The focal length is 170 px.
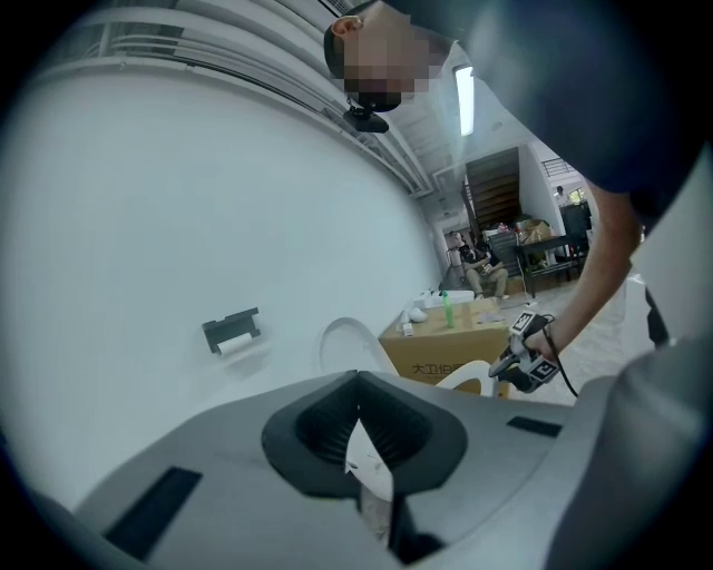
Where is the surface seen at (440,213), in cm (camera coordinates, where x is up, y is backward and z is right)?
(224.3, -450.3, 251.6)

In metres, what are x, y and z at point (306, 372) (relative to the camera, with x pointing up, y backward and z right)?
(-0.374, -0.669, -0.220)

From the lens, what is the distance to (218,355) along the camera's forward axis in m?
0.43

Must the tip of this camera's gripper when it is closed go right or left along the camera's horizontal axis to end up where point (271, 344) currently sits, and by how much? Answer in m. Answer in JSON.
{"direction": "left", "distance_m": 0.339}

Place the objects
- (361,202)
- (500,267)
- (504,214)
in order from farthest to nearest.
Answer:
(504,214), (500,267), (361,202)

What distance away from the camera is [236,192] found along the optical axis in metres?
0.58

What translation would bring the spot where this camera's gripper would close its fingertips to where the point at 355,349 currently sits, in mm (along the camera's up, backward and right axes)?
(-209, -571, -13)

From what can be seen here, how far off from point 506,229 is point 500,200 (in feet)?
3.12

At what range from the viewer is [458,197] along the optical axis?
4.09m

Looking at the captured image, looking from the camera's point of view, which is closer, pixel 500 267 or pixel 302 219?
pixel 302 219

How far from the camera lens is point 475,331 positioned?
2.566 ft

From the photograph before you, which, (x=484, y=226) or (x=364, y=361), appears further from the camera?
(x=484, y=226)

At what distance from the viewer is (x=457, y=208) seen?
4193 mm

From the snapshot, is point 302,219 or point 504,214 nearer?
point 302,219

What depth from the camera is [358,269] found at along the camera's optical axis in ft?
3.81

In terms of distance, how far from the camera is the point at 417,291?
205.8cm

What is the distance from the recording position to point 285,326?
0.65 m

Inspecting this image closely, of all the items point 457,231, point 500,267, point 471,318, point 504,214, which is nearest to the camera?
point 471,318

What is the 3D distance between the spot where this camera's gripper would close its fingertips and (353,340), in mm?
605

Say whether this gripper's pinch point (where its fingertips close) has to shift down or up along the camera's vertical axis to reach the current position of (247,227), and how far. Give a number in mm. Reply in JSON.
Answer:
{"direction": "up", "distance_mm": 304}

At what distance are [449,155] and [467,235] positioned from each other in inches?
88.73

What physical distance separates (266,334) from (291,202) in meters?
0.69

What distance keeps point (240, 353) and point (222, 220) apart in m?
0.50

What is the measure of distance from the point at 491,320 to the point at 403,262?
1208mm

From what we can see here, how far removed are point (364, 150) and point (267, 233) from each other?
2.23 meters

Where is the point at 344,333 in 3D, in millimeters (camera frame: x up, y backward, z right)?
(-189, -667, -51)

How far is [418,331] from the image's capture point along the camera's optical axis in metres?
1.06
